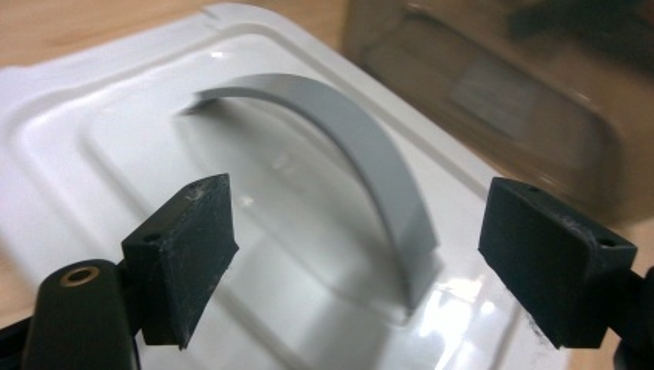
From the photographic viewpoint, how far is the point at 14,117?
0.449 feet

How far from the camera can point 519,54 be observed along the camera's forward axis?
10.83 inches

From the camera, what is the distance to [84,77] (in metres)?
0.157

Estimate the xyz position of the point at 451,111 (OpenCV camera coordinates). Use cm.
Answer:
(7.7, -4.6, 20.9)

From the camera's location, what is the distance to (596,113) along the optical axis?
0.818ft

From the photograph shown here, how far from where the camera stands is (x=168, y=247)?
6.4 centimetres

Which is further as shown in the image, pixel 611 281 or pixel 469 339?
pixel 469 339

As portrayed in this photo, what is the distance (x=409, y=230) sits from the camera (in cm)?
11.6

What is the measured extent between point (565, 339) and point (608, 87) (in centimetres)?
27.9

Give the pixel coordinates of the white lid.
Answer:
(84, 137)

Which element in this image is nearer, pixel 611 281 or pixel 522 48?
pixel 611 281

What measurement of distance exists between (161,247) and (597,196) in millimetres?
234

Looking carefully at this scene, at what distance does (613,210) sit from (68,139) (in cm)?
28.1

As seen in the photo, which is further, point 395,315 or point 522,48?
point 522,48

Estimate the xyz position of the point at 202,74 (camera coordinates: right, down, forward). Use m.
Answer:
(-0.066, -0.058, 0.176)

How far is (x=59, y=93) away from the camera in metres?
0.149

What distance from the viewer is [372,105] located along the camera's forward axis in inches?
7.71

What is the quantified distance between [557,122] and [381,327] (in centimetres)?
20.0
